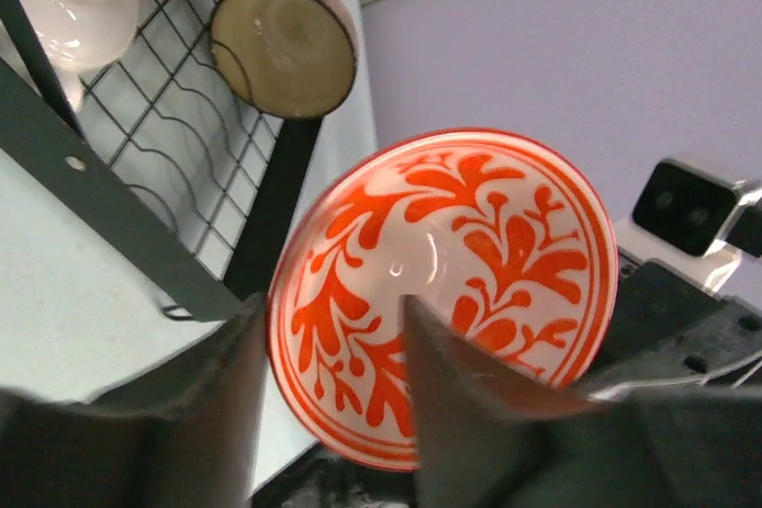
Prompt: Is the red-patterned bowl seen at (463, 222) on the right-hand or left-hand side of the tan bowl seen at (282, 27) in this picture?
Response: right

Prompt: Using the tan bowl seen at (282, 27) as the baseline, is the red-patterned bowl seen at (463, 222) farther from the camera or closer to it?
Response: closer

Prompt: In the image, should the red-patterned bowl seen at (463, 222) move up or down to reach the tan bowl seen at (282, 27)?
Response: up

